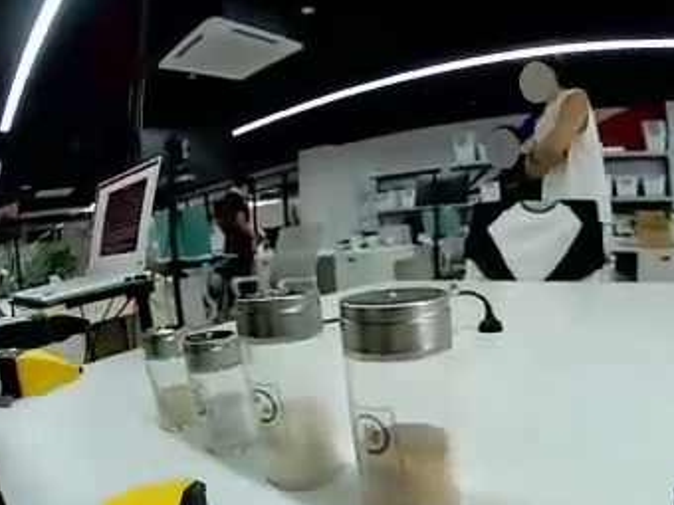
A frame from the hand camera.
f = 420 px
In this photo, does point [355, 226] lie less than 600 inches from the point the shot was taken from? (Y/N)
Y
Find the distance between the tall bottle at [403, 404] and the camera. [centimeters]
18.3 centimeters
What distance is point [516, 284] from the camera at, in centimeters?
107.5 centimeters
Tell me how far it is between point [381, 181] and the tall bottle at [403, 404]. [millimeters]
5801 millimeters
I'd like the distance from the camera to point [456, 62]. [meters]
3.690 meters
